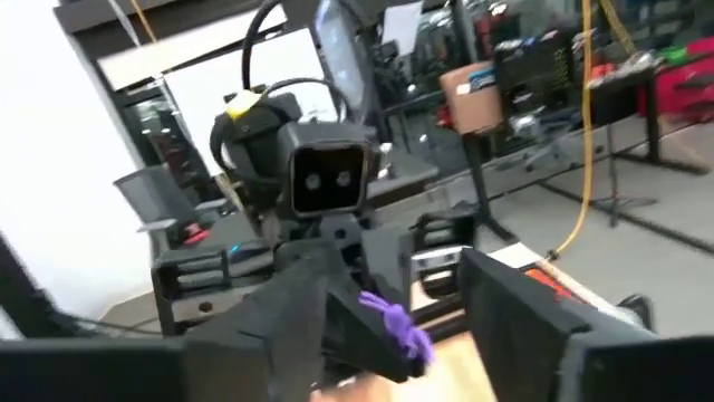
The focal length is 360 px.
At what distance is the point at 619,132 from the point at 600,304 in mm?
3694

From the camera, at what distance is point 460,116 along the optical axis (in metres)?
2.169

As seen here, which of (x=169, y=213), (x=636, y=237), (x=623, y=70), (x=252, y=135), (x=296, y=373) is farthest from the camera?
(x=169, y=213)

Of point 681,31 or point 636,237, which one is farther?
point 681,31

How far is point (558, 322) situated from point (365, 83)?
91.9 centimetres

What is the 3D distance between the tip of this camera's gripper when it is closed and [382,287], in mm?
66

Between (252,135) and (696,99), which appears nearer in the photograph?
(252,135)

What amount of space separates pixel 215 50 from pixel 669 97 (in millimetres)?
4033

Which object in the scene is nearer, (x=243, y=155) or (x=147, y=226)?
(x=243, y=155)

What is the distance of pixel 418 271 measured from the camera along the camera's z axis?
0.747ft

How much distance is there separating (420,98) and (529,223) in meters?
1.554

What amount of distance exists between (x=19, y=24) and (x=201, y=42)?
1211 mm

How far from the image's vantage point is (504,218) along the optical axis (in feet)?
8.883

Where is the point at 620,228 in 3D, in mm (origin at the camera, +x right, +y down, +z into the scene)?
(1536, 167, 2137)

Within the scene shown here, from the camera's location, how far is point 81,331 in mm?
497

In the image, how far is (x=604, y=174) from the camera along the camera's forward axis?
2783mm

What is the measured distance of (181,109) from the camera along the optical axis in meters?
2.804

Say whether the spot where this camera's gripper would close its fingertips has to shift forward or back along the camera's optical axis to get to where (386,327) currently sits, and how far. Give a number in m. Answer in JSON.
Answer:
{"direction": "forward", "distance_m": 0.034}

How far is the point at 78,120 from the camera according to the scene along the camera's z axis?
283.0 cm

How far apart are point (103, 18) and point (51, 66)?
0.540 metres

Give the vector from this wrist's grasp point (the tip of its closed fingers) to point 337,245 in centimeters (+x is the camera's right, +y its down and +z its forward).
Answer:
(-2.6, 0.7, 9.7)

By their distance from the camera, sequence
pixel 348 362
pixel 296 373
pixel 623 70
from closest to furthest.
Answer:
pixel 296 373
pixel 348 362
pixel 623 70

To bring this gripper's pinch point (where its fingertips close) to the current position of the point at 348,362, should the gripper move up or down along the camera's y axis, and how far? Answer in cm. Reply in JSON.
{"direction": "down", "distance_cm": 5.3}

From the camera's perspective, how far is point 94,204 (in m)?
2.822

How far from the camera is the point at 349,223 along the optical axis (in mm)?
218

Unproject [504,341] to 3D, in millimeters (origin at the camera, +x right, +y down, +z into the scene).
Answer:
(30, 30, 77)

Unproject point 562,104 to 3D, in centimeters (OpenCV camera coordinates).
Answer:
(117.4, -56.6, 211.4)
